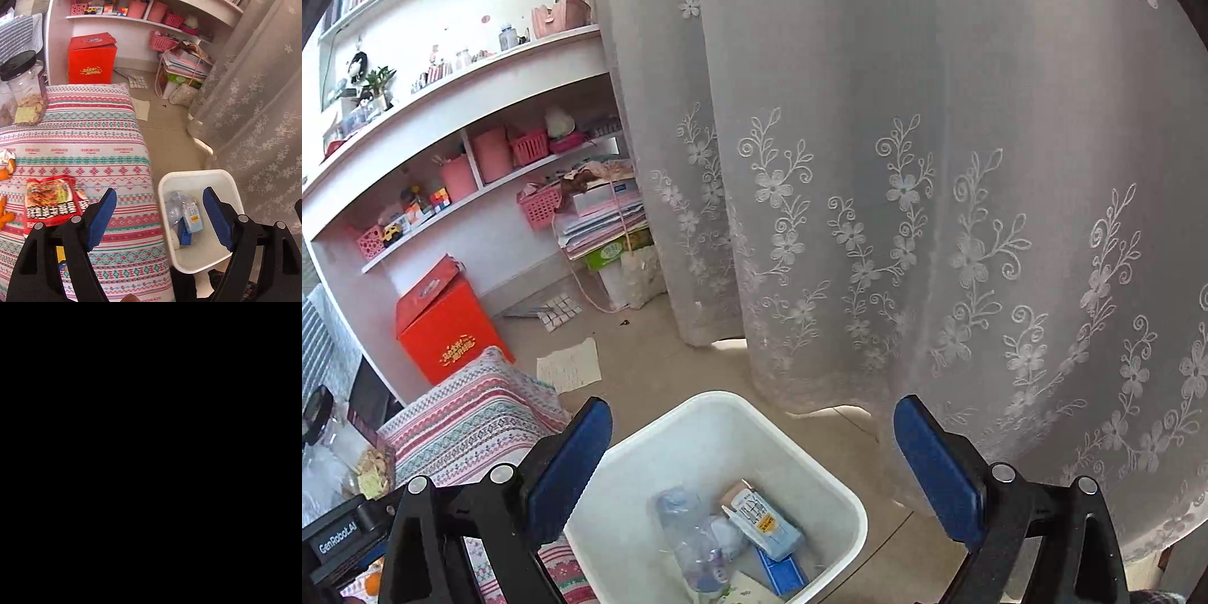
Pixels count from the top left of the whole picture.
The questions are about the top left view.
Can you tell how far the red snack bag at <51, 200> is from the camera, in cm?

14.6 cm.

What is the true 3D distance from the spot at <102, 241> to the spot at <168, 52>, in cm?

89.2 cm.

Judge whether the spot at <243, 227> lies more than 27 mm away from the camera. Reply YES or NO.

YES.

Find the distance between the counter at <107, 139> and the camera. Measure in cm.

30.1 cm.

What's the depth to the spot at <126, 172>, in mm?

273 mm.

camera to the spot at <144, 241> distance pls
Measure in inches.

8.4 in.

